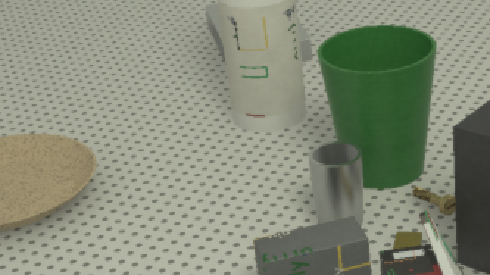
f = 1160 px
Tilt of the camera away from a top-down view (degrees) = 63
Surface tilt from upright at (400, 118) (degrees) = 7
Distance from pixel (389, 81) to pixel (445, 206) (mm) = 100
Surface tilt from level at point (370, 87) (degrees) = 83
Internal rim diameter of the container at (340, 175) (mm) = 33
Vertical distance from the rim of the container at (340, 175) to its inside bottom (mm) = 55
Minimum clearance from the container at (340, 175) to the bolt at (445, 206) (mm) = 41
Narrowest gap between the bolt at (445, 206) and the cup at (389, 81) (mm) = 21
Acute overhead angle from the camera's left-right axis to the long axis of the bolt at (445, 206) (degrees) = 49
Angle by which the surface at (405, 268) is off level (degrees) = 0
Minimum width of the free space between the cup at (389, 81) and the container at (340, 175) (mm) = 24
